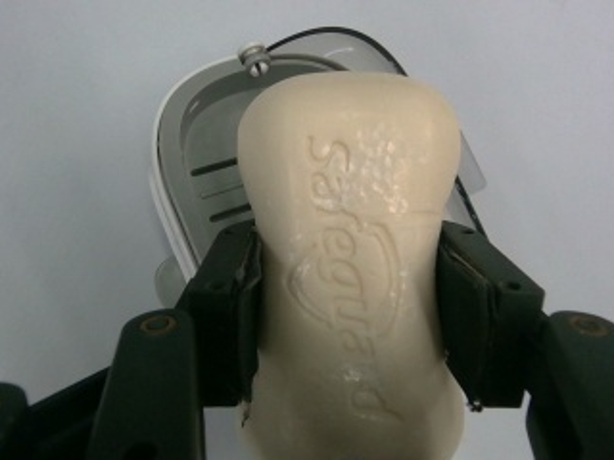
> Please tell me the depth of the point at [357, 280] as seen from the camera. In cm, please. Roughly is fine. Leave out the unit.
8
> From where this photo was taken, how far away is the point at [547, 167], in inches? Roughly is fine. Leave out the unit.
8
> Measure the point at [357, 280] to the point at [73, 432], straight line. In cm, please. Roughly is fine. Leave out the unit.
5
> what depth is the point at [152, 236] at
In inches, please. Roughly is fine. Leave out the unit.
7
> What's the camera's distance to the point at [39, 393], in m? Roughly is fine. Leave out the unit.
0.16
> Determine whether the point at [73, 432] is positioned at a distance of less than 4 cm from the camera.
no
